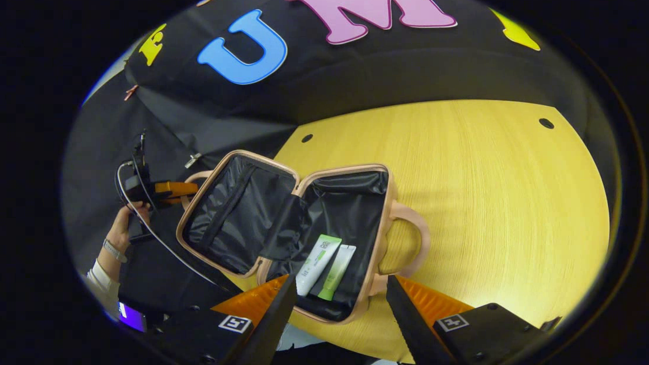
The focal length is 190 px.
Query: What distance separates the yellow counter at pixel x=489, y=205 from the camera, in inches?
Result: about 9 inches
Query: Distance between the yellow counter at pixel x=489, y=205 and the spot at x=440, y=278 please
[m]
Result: about 0.17 meters
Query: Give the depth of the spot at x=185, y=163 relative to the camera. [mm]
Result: about 693 millimeters
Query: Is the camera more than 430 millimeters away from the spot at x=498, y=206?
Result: nope
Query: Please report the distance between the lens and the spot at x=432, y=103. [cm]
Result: about 50 centimeters
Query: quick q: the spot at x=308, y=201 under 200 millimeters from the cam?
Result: nope
